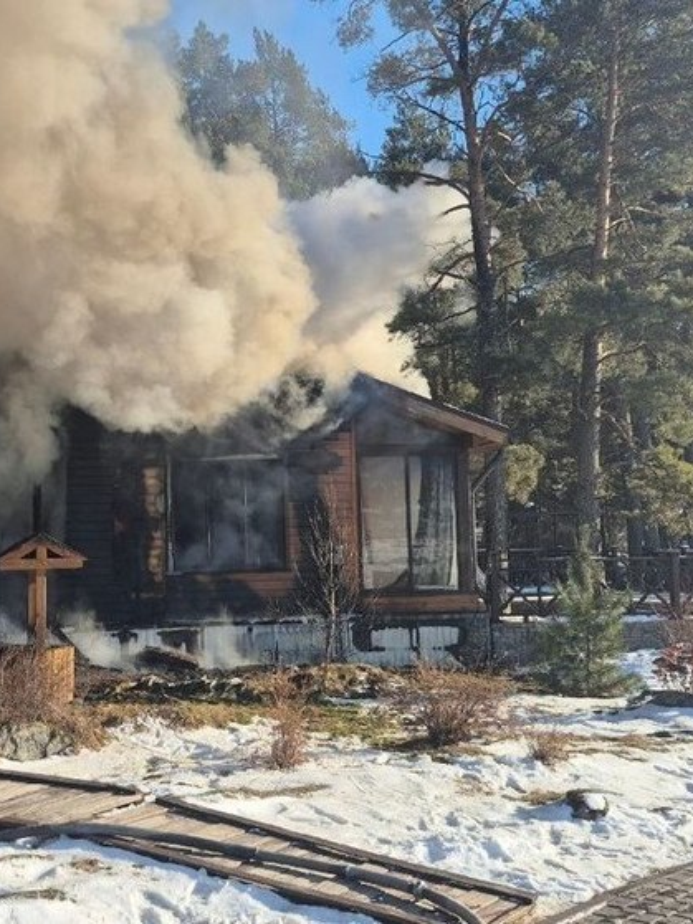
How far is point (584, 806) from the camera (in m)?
6.703
